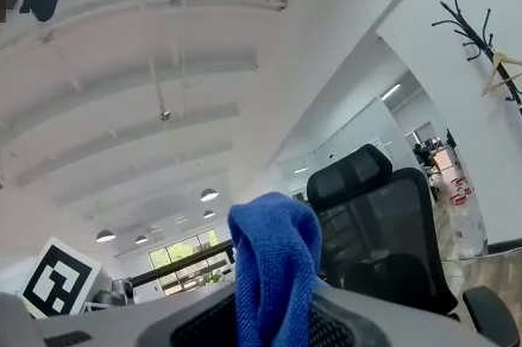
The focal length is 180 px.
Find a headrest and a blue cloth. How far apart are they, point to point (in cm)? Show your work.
Headrest: pixel (364, 170), depth: about 64.3 cm
Blue cloth: pixel (275, 229), depth: about 7.9 cm
Difference in the image plane: about 39.7 cm
Depth difference = 64.3 - 7.9 = 56.4 cm
Straight-line distance = sqrt(difference in the image plane^2 + depth difference^2) = sqrt(39.7^2 + 56.4^2) = 69.0 cm
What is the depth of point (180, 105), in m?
3.078
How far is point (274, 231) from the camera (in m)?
0.078
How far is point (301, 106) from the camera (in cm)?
230.5
